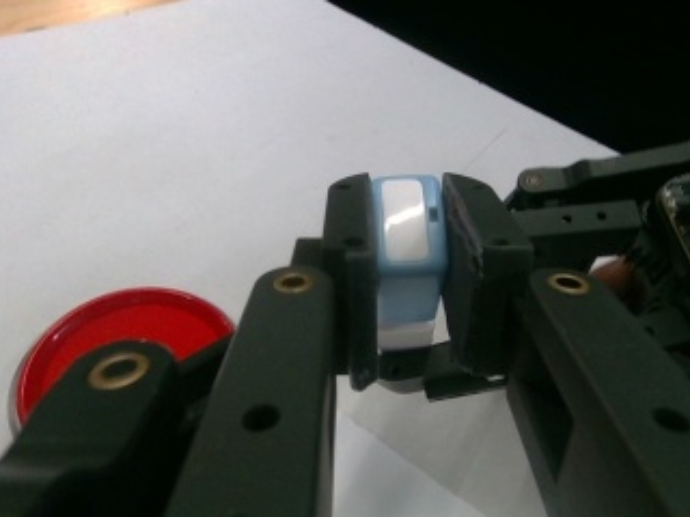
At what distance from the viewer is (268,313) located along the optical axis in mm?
72

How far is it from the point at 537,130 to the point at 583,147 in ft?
0.138

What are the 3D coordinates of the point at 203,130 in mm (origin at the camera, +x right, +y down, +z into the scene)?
(-89, -81, 303)

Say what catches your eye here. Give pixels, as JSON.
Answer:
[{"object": "shallow round dish", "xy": [121, 334]}]

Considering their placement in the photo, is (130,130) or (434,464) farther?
(130,130)

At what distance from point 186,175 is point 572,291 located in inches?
9.48

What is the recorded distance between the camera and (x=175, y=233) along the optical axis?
0.243 metres

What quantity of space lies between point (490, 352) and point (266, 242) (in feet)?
0.588

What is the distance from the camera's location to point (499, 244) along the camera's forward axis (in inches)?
3.25

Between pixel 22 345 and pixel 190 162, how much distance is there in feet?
0.435

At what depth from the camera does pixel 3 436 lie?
16.8 cm

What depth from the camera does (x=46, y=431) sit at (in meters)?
0.053

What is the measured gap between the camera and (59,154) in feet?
0.861

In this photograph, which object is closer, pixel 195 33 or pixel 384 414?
pixel 384 414

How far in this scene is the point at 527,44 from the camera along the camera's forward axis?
2.172ft

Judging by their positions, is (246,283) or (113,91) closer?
(246,283)

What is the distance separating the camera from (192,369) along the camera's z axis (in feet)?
0.251

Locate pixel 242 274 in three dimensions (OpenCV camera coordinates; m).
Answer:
(-0.050, 0.008, 0.234)
